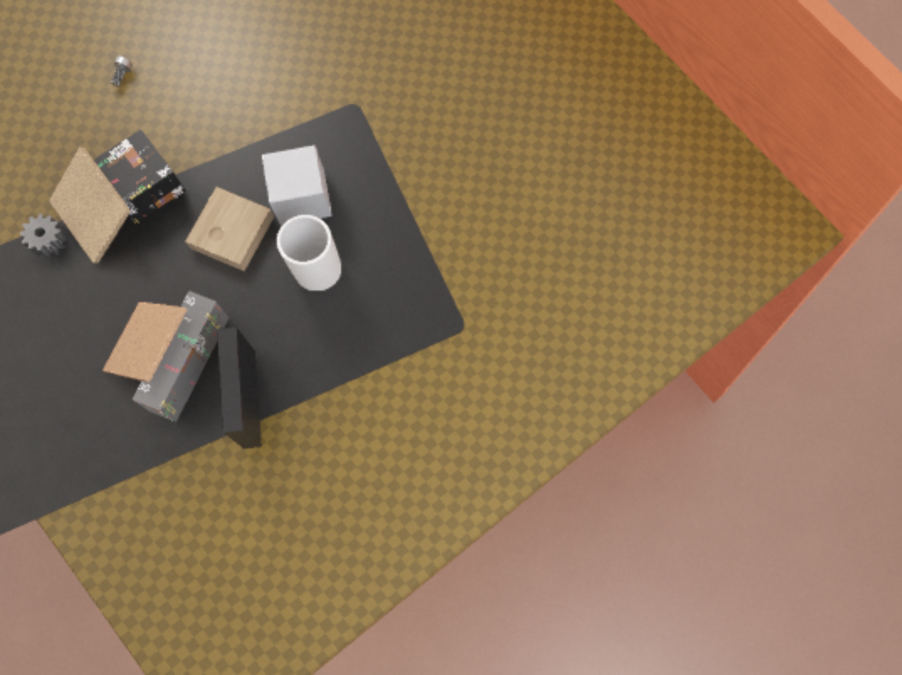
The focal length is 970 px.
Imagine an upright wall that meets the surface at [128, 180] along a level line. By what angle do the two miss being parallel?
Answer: 90°
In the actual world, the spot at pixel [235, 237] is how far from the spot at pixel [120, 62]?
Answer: 256 mm
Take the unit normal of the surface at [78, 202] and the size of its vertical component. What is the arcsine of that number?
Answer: 52°
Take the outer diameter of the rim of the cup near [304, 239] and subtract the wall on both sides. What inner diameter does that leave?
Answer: 48 mm
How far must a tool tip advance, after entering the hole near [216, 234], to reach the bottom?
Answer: 4 mm
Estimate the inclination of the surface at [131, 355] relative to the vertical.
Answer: 52°
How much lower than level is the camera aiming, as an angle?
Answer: 71°
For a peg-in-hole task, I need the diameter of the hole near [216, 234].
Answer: 16 mm
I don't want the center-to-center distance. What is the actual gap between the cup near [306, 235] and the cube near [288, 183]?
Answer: 31 mm
